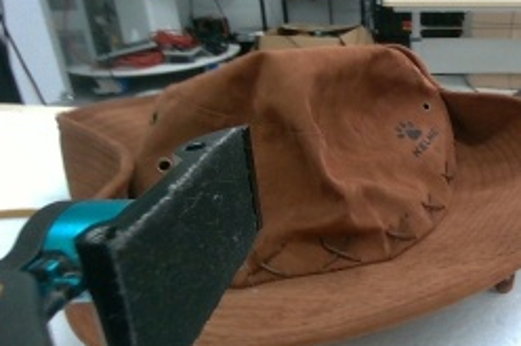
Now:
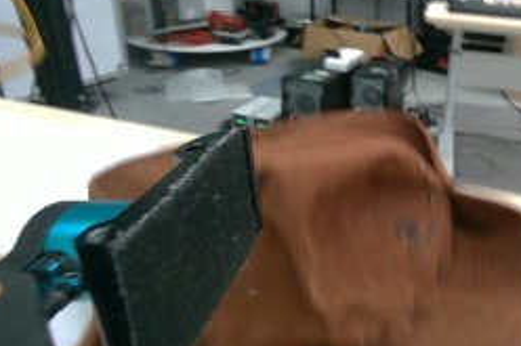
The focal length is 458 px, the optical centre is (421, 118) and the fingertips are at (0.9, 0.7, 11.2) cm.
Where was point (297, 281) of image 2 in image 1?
[308, 164]
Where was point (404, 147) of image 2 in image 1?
[395, 50]
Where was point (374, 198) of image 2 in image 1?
[372, 103]
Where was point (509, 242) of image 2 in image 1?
[512, 138]
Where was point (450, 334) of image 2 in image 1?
[470, 220]
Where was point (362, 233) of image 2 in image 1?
[364, 135]
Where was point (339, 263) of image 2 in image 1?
[346, 158]
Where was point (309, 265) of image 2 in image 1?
[319, 144]
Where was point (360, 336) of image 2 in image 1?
[379, 220]
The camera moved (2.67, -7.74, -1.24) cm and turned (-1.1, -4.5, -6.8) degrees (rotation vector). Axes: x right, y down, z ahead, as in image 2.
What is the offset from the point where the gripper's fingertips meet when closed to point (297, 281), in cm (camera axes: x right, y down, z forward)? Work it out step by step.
In image 1: (308, 164)
Lens distortion: small
With the camera's turn undone = (308, 164) rotated by (1.1, 4.5, 6.8) degrees = (342, 143)
Disparity in y = 143 - 281 = -138 px
Pixels from centre = 143 - 118 = 25 px
Depth = (focal length * move down - pixels from centre * move ahead) / disparity = (458 * (-7.74) - 25 * (-1.24)) / (-138) = (-3544.92 - (-31)) / (-138) = -3513.92 / (-138) = 25.5 cm
Right of the camera = (x - centre x) * depth / focal length = (297 - 421) * 25.5 / 458 = -6.9 cm
Down from the camera = (y - centre y) * depth / focal length = (281 - 118) * 25.5 / 458 = 9.1 cm
Offset = (right, down, depth) - fingertips = (-6.9, 9.1, 25.5) - (0.9, 0.7, 11.2) = (-7.8, 8.4, 14.3) cm
Between the fingers? no
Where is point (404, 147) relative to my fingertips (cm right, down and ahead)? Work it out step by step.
In image 1: (395, 50)
Lens distortion: small
With the camera's turn undone = (395, 50) rotated by (1.1, 4.5, 6.8) degrees = (440, 41)
Disparity in y = 41 - 147 = -106 px
Pixels from centre = 41 - 118 = -77 px
Depth = (focal length * move down - pixels from centre * move ahead) / disparity = (458 * (-7.74) - (-77) * (-1.24)) / (-106) = (-3544.92 - 95.48) / (-106) = -3640.4 / (-106) = 34.3 cm
Right of the camera = (x - centre x) * depth / focal length = (404 - 421) * 34.3 / 458 = -1.3 cm
Down from the camera = (y - centre y) * depth / focal length = (147 - 118) * 34.3 / 458 = 2.2 cm
Offset = (right, down, depth) - fingertips = (-1.3, 2.2, 34.3) - (0.9, 0.7, 11.2) = (-2.2, 1.5, 23.1) cm
Between the fingers? no
